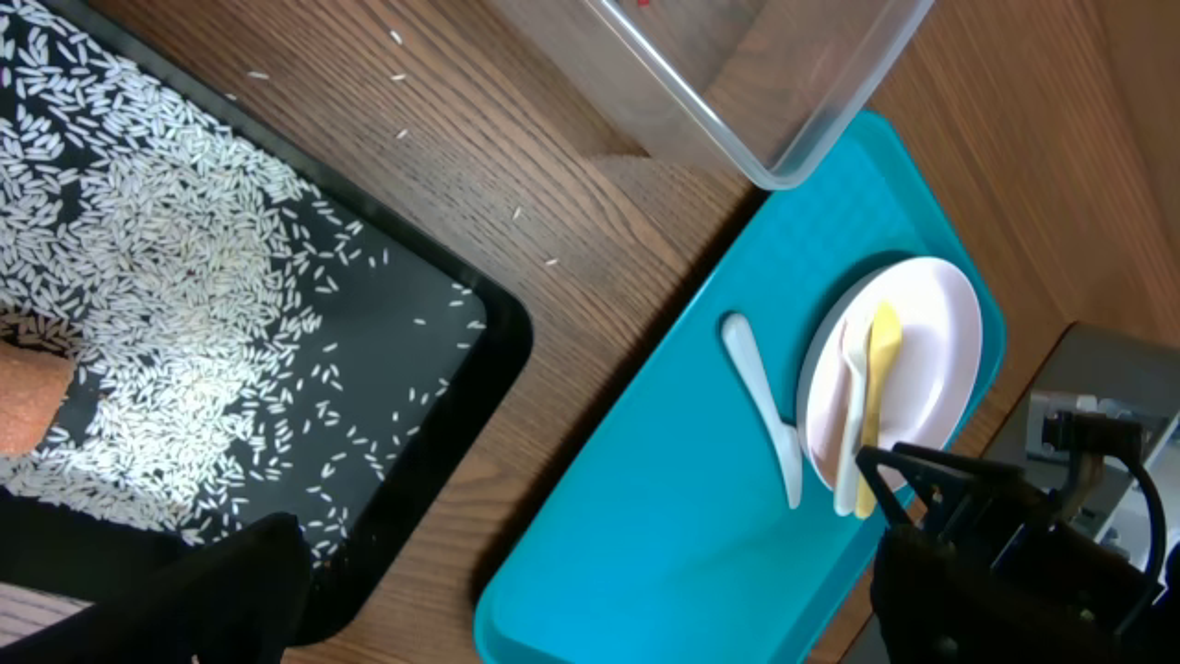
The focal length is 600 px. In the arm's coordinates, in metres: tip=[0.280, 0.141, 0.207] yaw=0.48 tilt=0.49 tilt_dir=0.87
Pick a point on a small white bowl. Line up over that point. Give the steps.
Small white bowl: at (924, 284)
Going straight down, the gripper lands at: (386, 293)
Offset right in the picture ≈ 0.369 m
Offset up in the picture ≈ -0.023 m
Picture right, in the arm's axes = (cos(yaw), sin(yaw)) = (cos(0.48), sin(0.48)) = (0.887, 0.462)
Picture up, in the arm's axes = (-sin(yaw), cos(yaw)) = (-0.462, 0.887)
Move = offset right × picture right + offset up × picture up = 0.369 × (0.887, 0.462) + (-0.023) × (-0.462, 0.887) = (0.338, 0.150) m
Goal = tip + move = (0.280, 0.141) + (0.338, 0.150) = (0.618, 0.291) m
Distance to move = √(0.338² + 0.150²) = 0.370 m
Already lined up (within 0.02 m)? 0.370 ≥ 0.02, so no
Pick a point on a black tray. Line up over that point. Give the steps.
Black tray: at (80, 556)
Going straight down, the gripper lands at: (386, 293)
Offset right in the picture ≈ -0.127 m
Offset up in the picture ≈ -0.092 m
Picture right, in the arm's axes = (cos(yaw), sin(yaw)) = (cos(0.48), sin(0.48)) = (0.887, 0.462)
Picture up, in the arm's axes = (-sin(yaw), cos(yaw)) = (-0.462, 0.887)
Move = offset right × picture right + offset up × picture up = -0.127 × (0.887, 0.462) + (-0.092) × (-0.462, 0.887) = (-0.070, -0.140) m
Goal = tip + move = (0.280, 0.141) + (-0.070, -0.140) = (0.210, 0.001) m
Distance to move = √((-0.070)² + (-0.140)²) = 0.157 m
Already lined up (within 0.02 m)? 0.157 ≥ 0.02, so no
